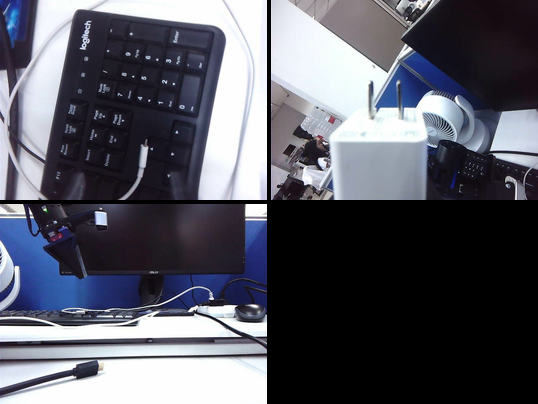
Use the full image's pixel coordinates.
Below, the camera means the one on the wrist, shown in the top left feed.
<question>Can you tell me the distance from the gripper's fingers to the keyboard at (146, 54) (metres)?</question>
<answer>0.112 m</answer>
